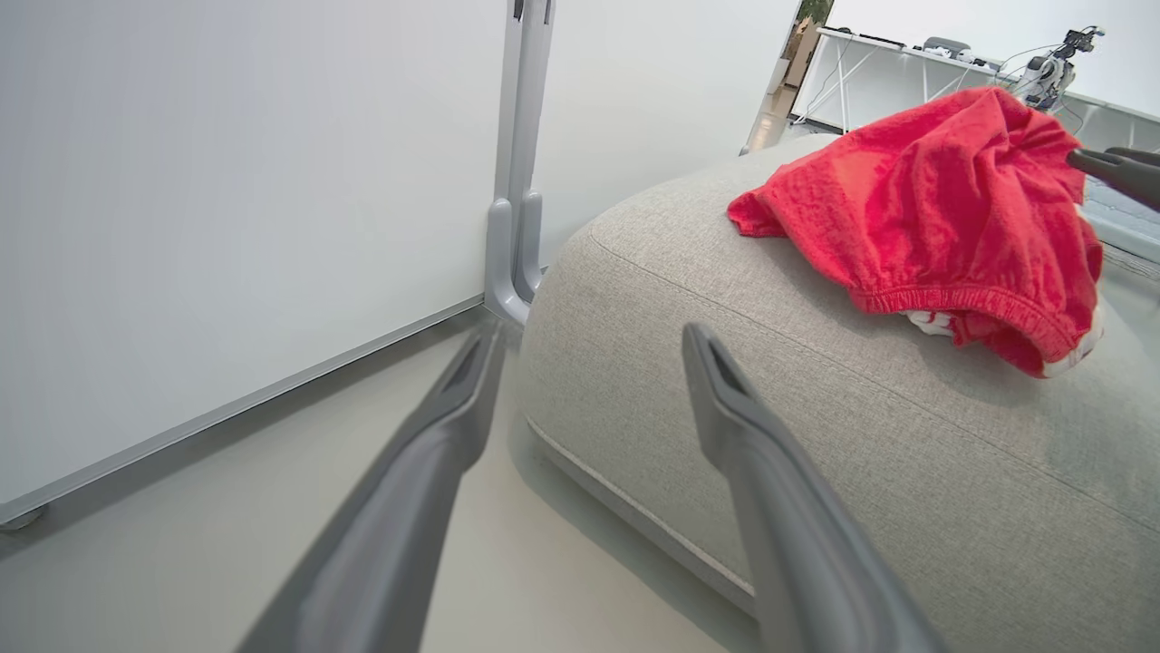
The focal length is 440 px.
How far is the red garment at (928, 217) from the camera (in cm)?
29.9
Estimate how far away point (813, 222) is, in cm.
32.5
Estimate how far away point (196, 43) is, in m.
0.31
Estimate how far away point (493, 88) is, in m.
0.54
